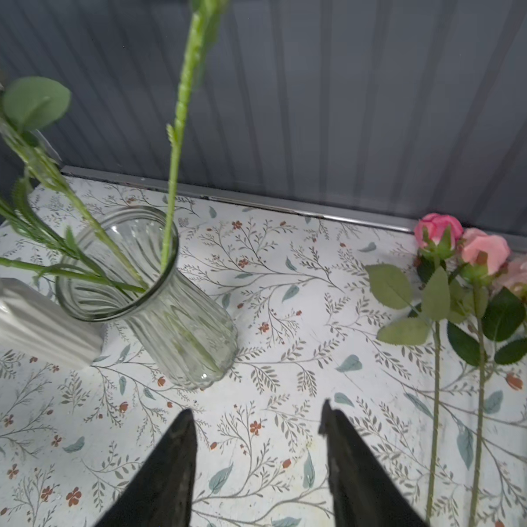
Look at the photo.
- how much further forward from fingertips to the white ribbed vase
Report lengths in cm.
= 17.9
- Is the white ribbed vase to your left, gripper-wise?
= Yes
